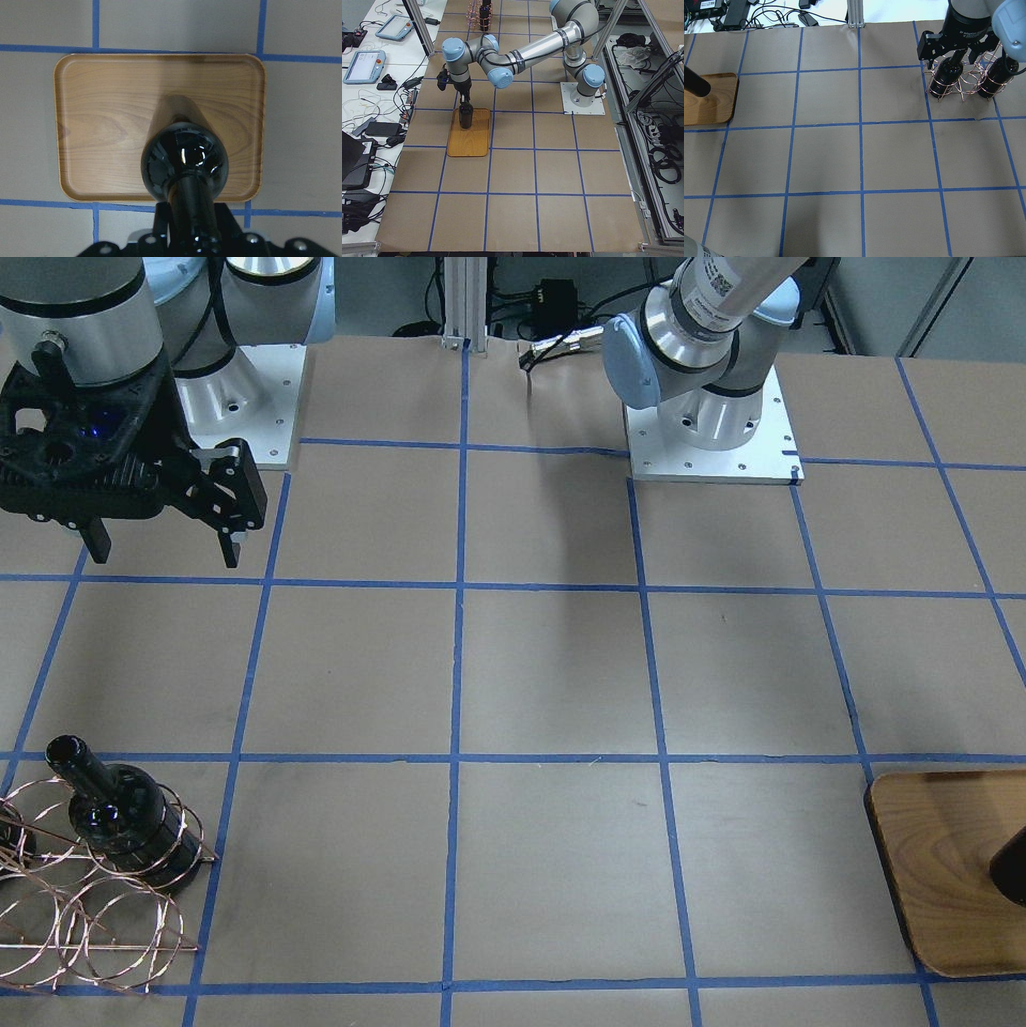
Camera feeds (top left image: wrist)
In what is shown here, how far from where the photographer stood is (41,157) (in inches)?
15.28

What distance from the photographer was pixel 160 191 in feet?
0.620

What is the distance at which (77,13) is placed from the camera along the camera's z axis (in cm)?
36.1

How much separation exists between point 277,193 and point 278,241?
0.270 ft

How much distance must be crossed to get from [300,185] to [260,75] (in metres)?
0.188

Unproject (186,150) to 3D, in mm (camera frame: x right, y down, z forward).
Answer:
(10, 17, 187)

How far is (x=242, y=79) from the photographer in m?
0.370

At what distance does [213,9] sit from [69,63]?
22.7 centimetres

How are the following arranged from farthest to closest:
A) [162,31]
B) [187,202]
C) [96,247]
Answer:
1. [162,31]
2. [187,202]
3. [96,247]

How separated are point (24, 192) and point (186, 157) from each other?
1.102 ft

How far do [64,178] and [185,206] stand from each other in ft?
1.005

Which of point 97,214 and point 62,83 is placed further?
point 97,214

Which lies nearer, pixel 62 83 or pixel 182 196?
pixel 182 196

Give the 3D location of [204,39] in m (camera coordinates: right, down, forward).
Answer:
(0.046, -0.131, 0.366)

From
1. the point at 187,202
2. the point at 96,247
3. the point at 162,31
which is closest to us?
the point at 96,247

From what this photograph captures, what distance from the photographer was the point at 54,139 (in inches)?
15.12

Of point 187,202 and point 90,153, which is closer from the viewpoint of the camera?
point 187,202

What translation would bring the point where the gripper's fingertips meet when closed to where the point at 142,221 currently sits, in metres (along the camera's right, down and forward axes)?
(-0.061, 0.093, 0.241)

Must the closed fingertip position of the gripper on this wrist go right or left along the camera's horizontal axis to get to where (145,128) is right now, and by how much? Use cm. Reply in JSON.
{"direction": "left", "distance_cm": 5.5}

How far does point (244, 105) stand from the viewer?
375 mm

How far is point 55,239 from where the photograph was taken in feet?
1.331

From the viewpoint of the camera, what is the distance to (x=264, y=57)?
0.369m

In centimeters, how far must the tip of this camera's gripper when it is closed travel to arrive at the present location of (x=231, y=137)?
23.8

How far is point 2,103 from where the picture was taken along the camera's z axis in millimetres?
378

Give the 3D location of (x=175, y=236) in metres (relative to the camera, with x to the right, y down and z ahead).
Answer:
(0.001, 0.055, 0.125)

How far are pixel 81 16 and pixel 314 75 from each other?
35.8cm

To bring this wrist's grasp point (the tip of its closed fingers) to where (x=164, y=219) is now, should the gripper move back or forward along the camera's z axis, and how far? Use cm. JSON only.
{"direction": "back", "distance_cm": 2.2}
